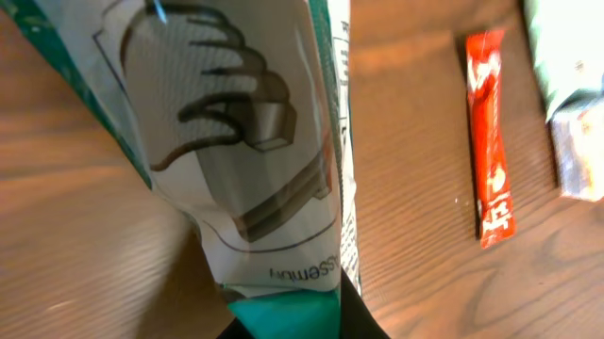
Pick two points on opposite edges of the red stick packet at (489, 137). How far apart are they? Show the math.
Real size ≈ 16.1 cm
Opposite edges: (484, 33), (496, 242)
Size in pixels = √((496 − 484)² + (242 − 33)²) = 209 px
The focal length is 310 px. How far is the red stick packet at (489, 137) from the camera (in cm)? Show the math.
Depth = focal length × real size ÷ size in pixels = 310 × 16.1 ÷ 209 = 23.9 cm
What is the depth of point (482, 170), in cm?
22.7
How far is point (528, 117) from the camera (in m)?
0.246
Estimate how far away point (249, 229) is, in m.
0.068
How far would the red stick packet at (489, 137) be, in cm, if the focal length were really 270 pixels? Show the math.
Depth = focal length × real size ÷ size in pixels = 270 × 16.1 ÷ 209 = 20.8 cm
